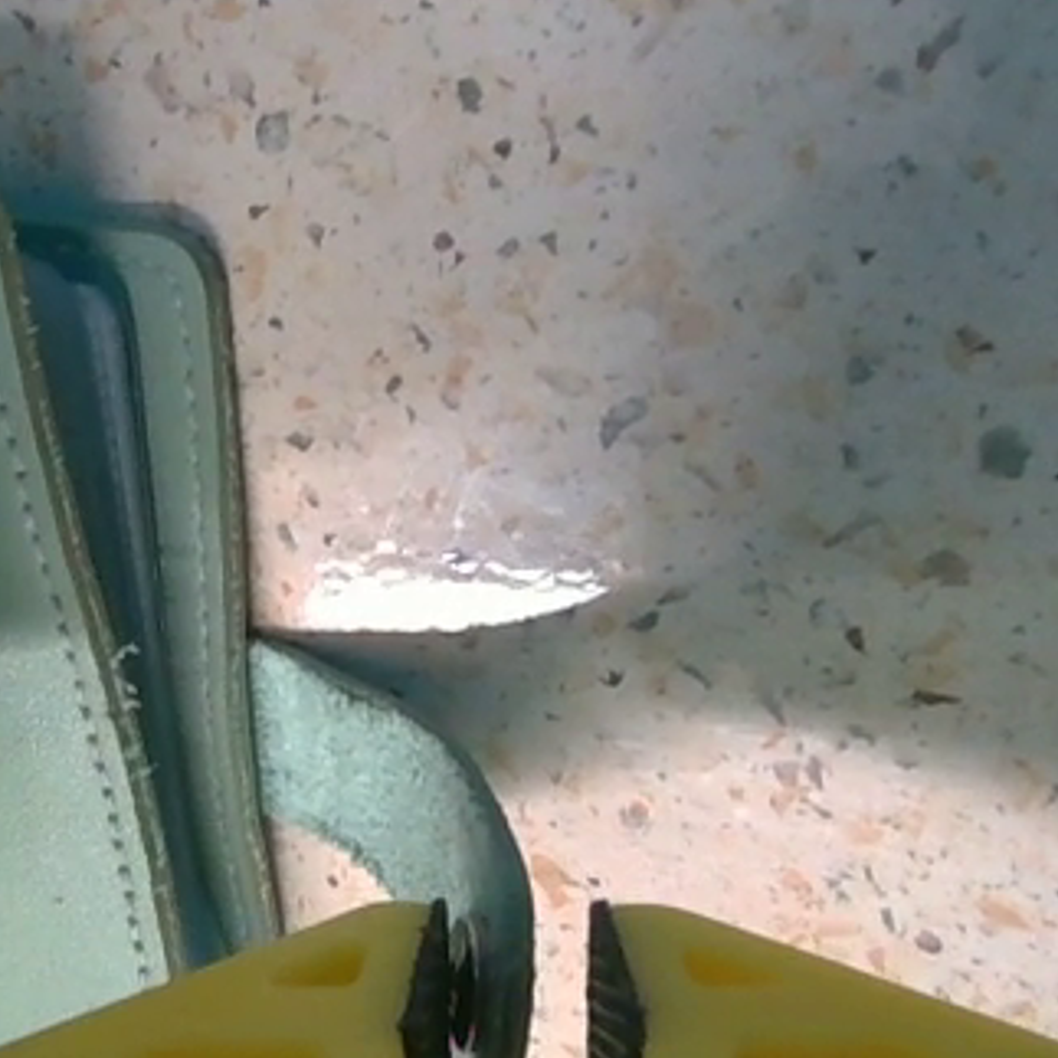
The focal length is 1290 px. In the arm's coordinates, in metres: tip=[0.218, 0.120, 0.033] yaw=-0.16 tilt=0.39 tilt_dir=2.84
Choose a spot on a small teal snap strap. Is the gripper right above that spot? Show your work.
Small teal snap strap: at (394, 787)
Where the gripper would land: (629, 760)
Offset right in the image: about -0.021 m
Offset up in the image: about -0.004 m
Image right, in the arm's axes = (cos(yaw), sin(yaw)) = (cos(-0.16), sin(-0.16)) = (0.987, -0.159)
Image up, in the arm's axes = (-sin(yaw), cos(yaw)) = (0.159, 0.987)
Move = offset right * image right + offset up * image up = -0.021 * (0.987, -0.159) + (-0.004) * (0.159, 0.987) = (-0.021, -0.001) m
Goal = tip + move = (0.218, 0.120) + (-0.021, -0.001) = (0.197, 0.119) m
Distance to move = sqrt((-0.021)^2 + (-0.001)^2) = 0.021 m
Lined up (within 0.02 m)? 0.021 >= 0.02, so no
